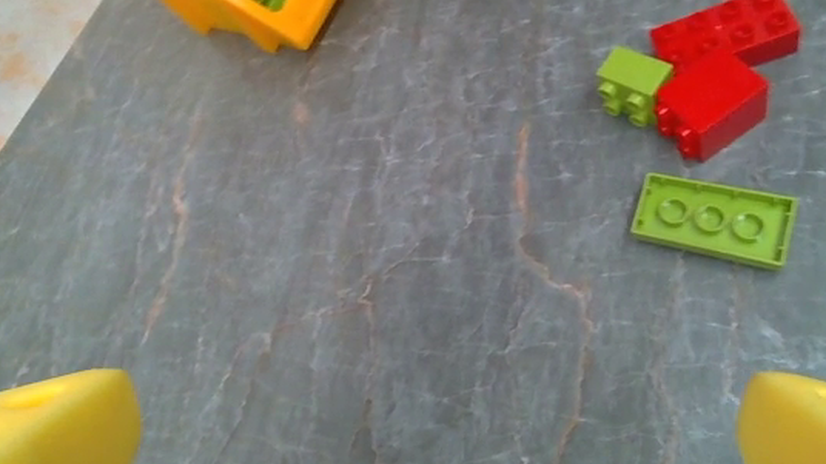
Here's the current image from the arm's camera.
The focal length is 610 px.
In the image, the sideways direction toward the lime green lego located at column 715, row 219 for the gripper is right.
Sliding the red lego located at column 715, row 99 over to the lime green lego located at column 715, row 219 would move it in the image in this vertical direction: down.
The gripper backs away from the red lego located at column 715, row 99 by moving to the left.
